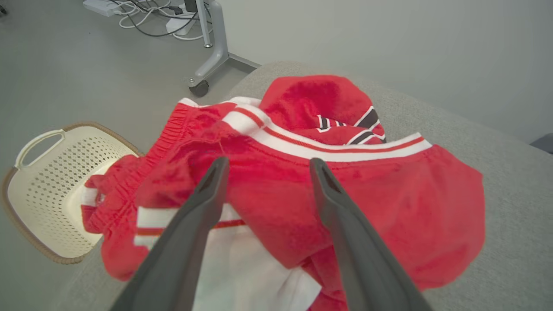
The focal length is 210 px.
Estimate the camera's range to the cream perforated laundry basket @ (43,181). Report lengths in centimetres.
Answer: 48.1 centimetres
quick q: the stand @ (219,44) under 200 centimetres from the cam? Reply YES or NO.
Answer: YES
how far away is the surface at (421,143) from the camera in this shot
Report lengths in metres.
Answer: 0.167 metres
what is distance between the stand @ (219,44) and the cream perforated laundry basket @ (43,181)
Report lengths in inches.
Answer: 25.5 inches
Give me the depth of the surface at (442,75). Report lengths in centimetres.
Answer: 49.7 centimetres
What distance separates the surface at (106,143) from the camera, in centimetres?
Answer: 56.0 centimetres
